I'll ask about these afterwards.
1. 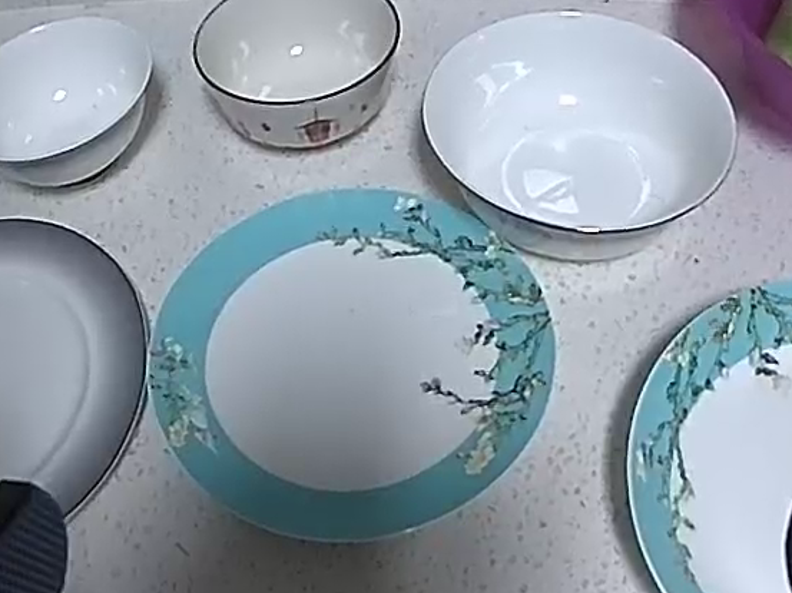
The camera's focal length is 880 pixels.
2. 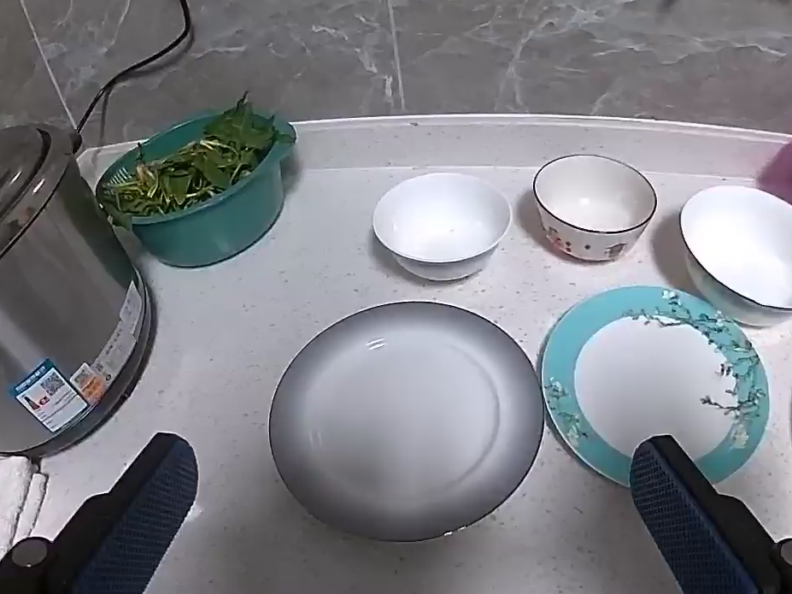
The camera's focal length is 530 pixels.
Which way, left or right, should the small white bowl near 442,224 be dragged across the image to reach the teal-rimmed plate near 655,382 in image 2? right
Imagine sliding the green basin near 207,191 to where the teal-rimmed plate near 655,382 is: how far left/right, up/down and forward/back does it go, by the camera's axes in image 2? 40 cm to the right / 17 cm down / 11 cm back
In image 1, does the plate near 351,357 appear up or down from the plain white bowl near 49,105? down
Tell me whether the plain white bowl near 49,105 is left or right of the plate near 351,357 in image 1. left
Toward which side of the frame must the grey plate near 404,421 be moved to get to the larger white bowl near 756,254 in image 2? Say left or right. right
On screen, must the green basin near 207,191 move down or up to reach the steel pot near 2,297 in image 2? down
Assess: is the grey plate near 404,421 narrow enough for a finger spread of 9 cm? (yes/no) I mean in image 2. no
